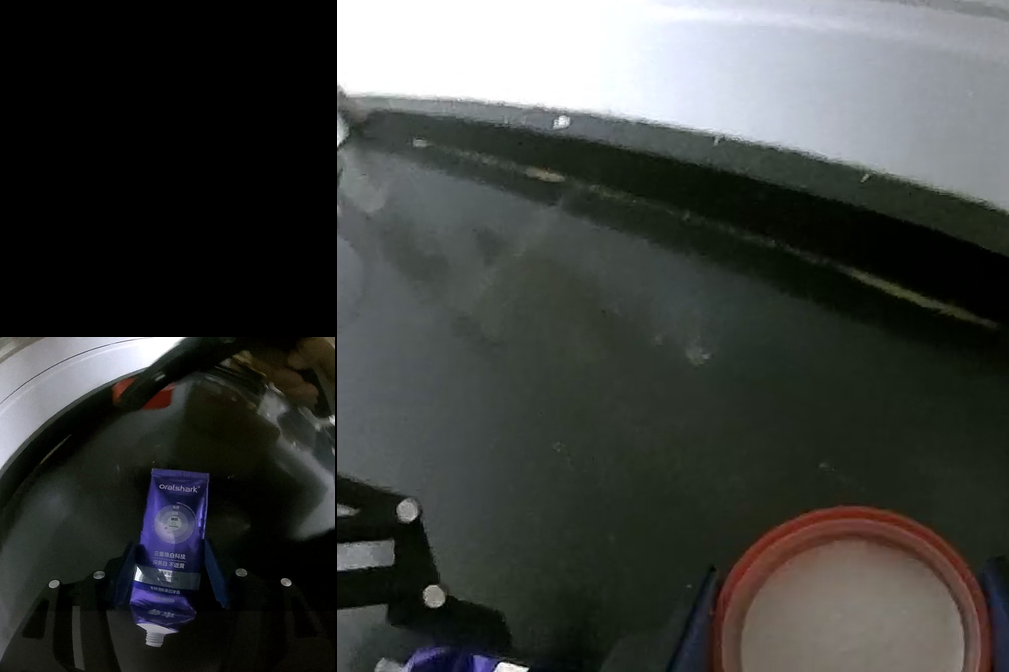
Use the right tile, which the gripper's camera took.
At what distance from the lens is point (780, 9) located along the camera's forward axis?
18.6cm

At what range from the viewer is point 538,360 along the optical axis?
289mm

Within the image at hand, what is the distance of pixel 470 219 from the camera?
1.297 ft

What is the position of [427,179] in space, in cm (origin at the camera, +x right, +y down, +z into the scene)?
(-19.9, -12.5, 47.0)

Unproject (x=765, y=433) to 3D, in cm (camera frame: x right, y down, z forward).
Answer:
(3.2, 3.4, 22.0)

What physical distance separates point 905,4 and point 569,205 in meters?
0.234

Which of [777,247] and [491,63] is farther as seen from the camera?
[491,63]

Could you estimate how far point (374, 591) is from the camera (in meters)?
0.173

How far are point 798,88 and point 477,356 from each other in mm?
195

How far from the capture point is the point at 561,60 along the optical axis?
0.989 ft

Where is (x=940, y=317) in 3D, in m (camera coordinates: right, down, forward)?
(0.096, -0.008, 0.218)

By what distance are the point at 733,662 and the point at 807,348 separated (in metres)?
0.150

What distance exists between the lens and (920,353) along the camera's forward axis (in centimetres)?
21.3

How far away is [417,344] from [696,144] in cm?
18.7

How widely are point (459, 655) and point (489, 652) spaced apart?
0.42 inches

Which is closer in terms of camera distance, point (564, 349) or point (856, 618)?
point (856, 618)

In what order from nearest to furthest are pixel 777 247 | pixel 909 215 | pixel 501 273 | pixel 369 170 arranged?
pixel 909 215 → pixel 777 247 → pixel 501 273 → pixel 369 170

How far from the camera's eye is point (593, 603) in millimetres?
209

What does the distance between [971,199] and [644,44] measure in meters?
0.146

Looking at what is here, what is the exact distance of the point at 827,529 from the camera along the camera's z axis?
0.105 meters

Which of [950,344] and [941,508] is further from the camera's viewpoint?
[950,344]

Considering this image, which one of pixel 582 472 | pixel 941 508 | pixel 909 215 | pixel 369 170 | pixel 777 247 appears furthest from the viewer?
pixel 369 170

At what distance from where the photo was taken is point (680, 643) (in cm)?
9.1
